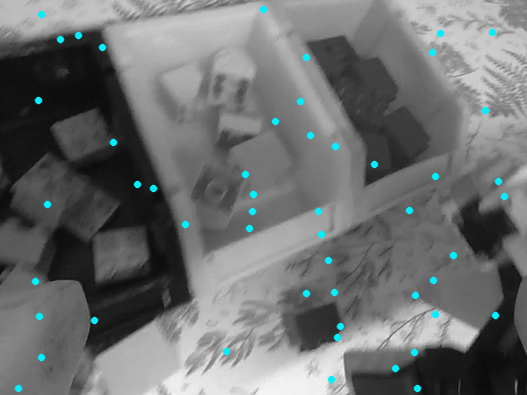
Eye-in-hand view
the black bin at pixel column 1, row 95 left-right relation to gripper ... left
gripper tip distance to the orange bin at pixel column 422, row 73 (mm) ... 307
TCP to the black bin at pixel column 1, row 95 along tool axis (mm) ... 194
